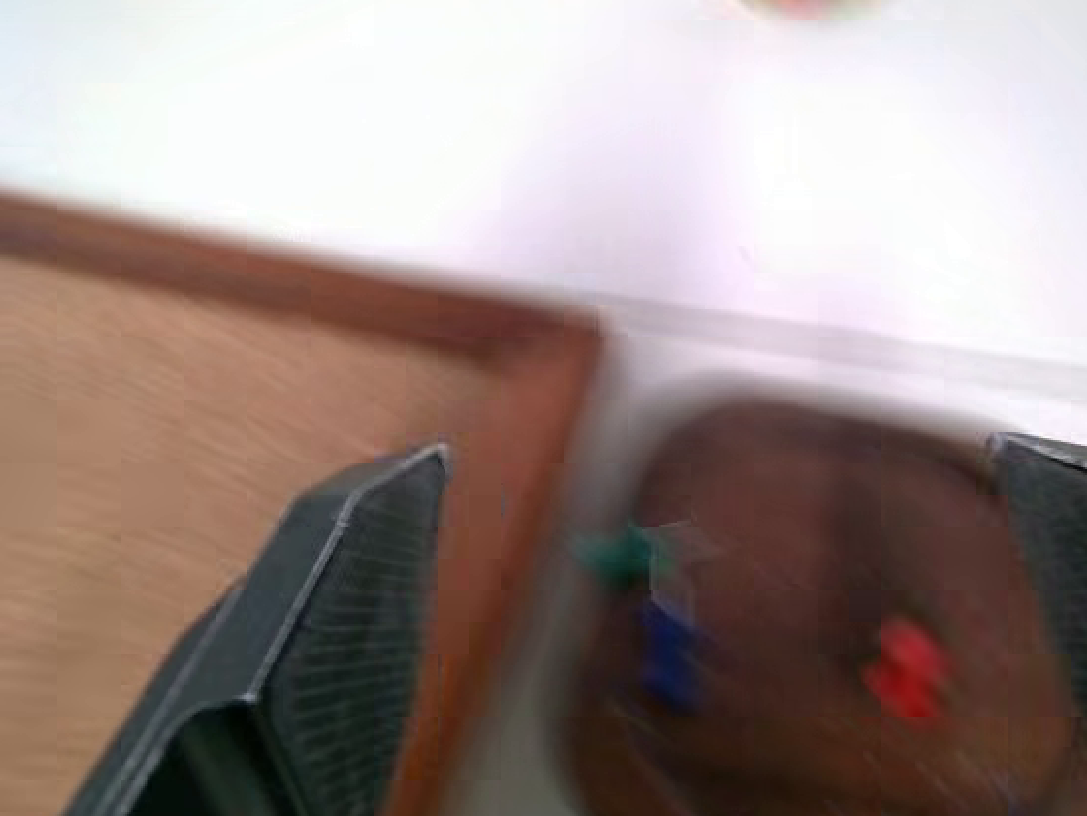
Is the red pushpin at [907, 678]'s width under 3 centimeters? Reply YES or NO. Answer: YES
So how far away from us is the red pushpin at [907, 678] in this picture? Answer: 5.1 inches
